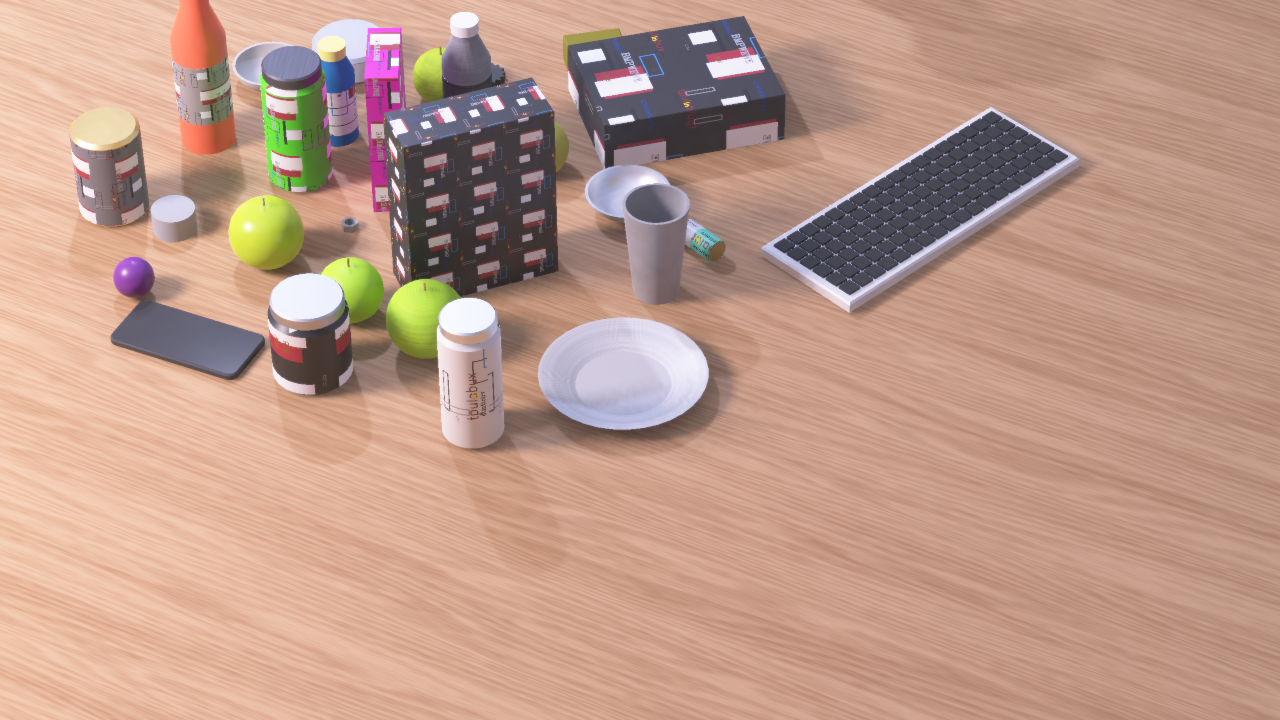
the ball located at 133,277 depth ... 3.58 m
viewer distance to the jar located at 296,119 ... 3.67 m
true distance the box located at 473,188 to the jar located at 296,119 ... 0.26 m
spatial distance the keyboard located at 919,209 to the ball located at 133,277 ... 0.83 m
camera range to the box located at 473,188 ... 3.52 m
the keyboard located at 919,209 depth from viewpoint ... 3.69 m
